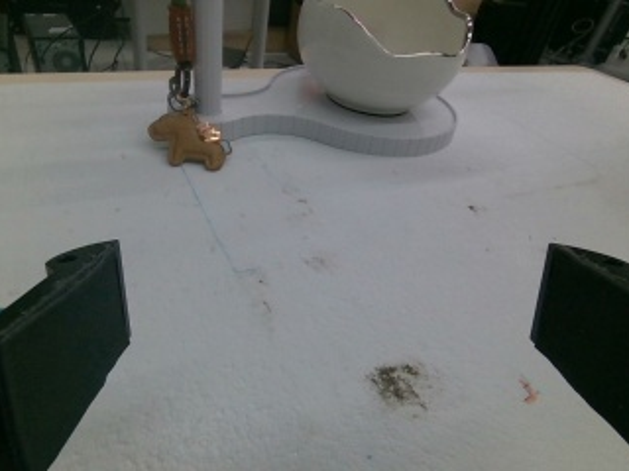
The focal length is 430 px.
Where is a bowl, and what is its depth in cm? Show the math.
Position in the image: (358, 44)
Edge pixels: (303, 57), (464, 57)
Apparent size = 464 - 303 = 161 px
Real size ≈ 12.1 cm
Distance = focal length * real size / apparent size = 430 * 12.1 / 161 = 32.3 cm
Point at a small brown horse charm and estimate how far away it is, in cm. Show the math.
Position in the image: (193, 138)
Edge pixels: (167, 159), (211, 127)
Apparent size = sqrt((211 - 167)^2 + (159 - 127)^2) = 54 px
Real size ≈ 3.8 cm
Distance = focal length * real size / apparent size = 430 * 3.8 / 54 = 30.3 cm
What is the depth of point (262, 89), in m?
0.367
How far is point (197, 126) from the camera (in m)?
0.289
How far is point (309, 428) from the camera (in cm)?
15.1
